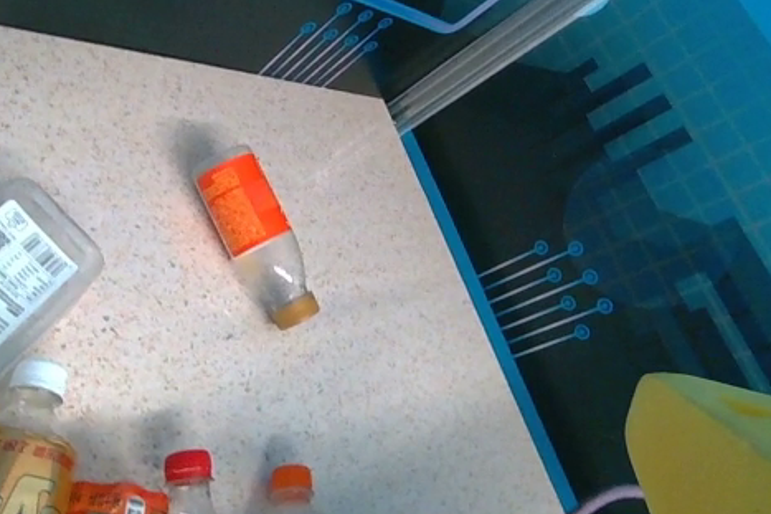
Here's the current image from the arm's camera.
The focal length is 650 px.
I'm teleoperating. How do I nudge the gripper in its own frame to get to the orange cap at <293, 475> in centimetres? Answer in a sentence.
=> I'd say 1.0 centimetres to the left, 33.9 centimetres down and 24.6 centimetres forward.
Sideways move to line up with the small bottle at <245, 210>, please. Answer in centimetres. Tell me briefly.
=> 5.3 centimetres to the left, more or less.
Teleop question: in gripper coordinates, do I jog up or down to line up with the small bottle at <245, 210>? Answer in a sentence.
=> To aim directly at the small bottle at <245, 210>, the end effector must shift, in its own frame, down.
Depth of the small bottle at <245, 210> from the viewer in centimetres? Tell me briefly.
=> Around 53.6 centimetres.
